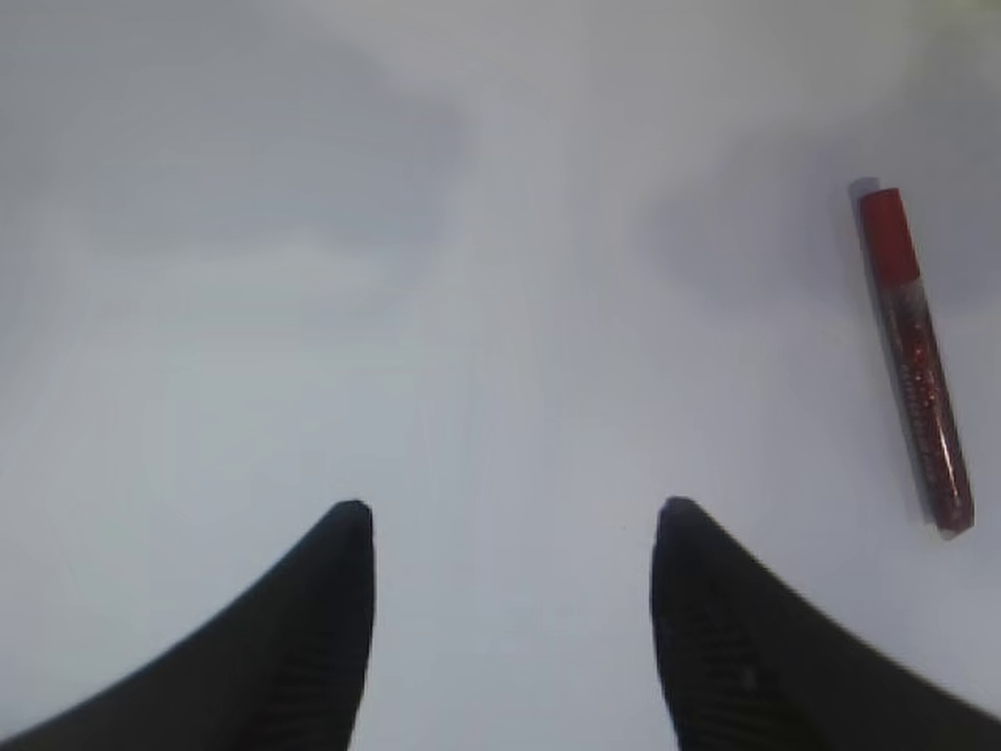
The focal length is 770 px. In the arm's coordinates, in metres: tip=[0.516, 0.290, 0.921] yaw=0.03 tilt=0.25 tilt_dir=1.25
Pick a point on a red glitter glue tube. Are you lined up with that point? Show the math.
Red glitter glue tube: at (884, 219)
Going straight down, the gripper lands at: (471, 383)
Offset right in the image ≈ 0.140 m
Offset up in the image ≈ 0.059 m
Image right, in the arm's axes = (cos(yaw), sin(yaw)) = (cos(0.03), sin(0.03)) = (1.000, 0.030)
Image up, in the arm's axes = (-sin(yaw), cos(yaw)) = (-0.030, 1.000)
Move = offset right · image right + offset up · image up = 0.140 · (1.000, 0.030) + 0.059 · (-0.030, 1.000) = (0.138, 0.063) m
Target = tip + move = (0.516, 0.290) + (0.138, 0.063) = (0.654, 0.353) m
Length of the move = √(0.138² + 0.063²) = 0.152 m
Lined up (within 0.02 m)? 0.152 ≥ 0.02, so no
